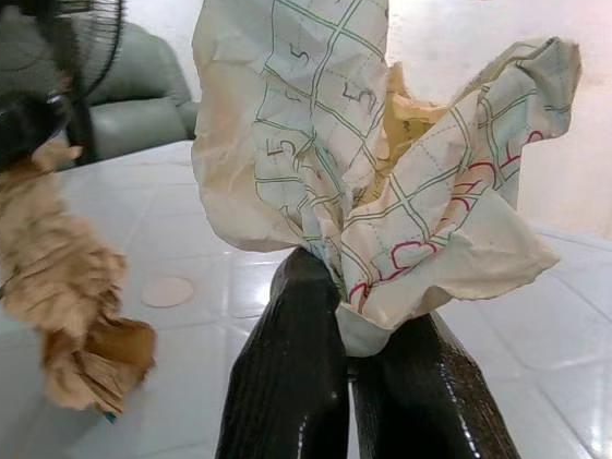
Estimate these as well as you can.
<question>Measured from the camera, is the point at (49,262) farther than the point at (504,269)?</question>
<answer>Yep</answer>
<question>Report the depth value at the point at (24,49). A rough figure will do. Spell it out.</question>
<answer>Seventy-nine centimetres</answer>
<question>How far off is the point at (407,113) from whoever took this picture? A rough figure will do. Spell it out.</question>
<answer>Ten centimetres</answer>
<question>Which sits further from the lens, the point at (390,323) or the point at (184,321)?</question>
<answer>The point at (184,321)</answer>
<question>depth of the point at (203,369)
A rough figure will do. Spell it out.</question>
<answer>Thirty centimetres</answer>
